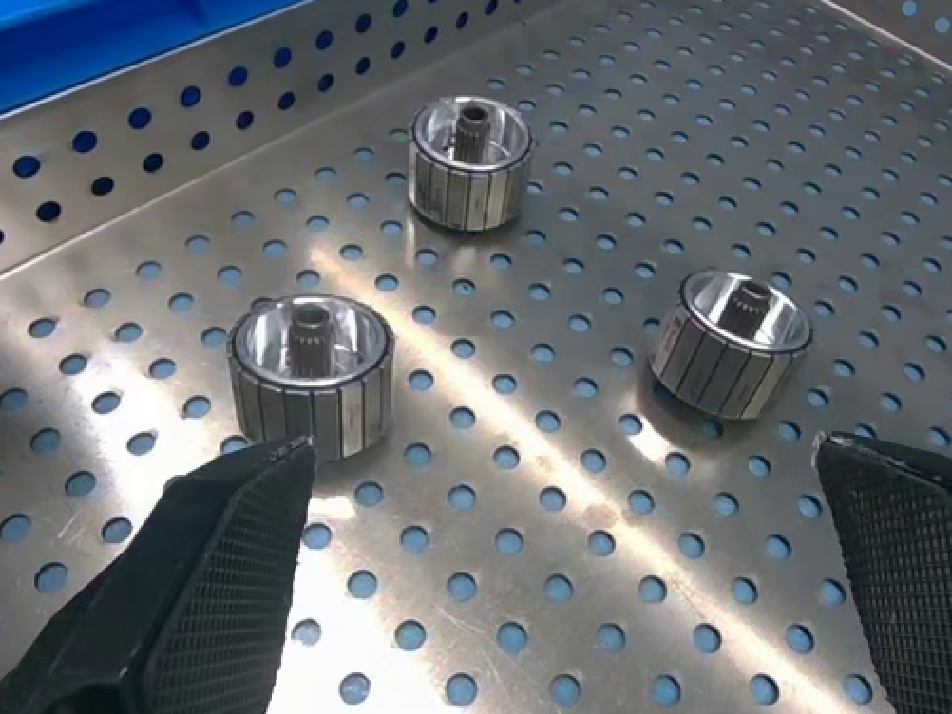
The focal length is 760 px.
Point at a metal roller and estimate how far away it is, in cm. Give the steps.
Pixel: (732, 337)
Endpoints: (703, 408), (759, 282)
Size in pixels = sqrt((759 - 703)^2 + (408 - 282)^2) = 138 px
Physical size ≈ 3.7 cm
Depth = focal length * physical size / size in pixels = 760 * 3.7 / 138 = 20.4 cm
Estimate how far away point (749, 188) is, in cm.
27.0
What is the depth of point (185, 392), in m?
0.196
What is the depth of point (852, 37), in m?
0.341
